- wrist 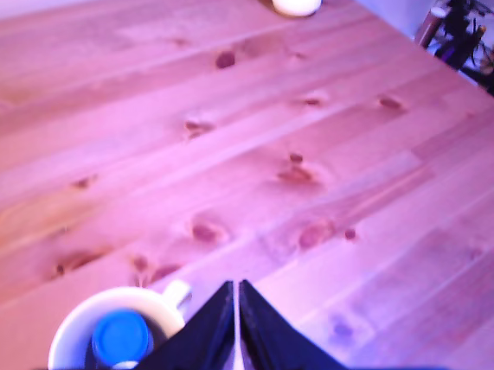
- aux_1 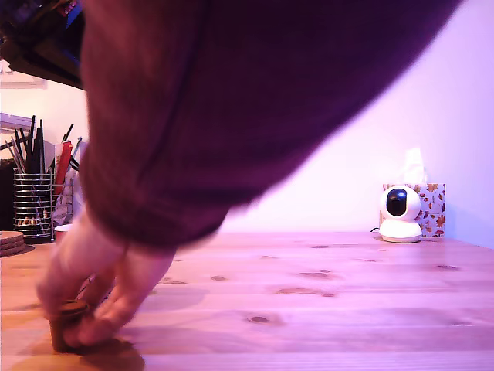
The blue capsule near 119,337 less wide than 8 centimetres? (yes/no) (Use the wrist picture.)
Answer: yes
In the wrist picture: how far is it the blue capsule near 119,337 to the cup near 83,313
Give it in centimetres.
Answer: 2.9 centimetres
